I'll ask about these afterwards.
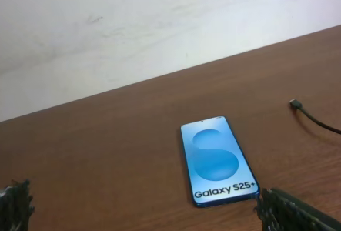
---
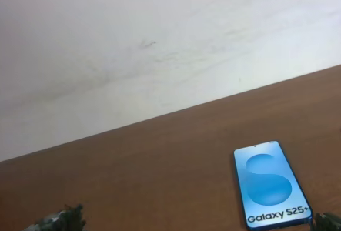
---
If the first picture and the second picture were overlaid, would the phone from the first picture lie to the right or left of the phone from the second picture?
left

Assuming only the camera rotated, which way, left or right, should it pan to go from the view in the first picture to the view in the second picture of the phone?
left

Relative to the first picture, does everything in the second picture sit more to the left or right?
right

